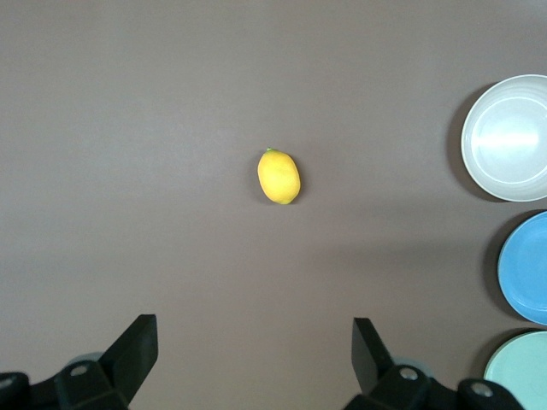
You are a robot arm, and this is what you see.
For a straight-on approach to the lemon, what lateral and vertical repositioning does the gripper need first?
Right: 13 millimetres, up: 86 millimetres.
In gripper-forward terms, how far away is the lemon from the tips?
346 millimetres.
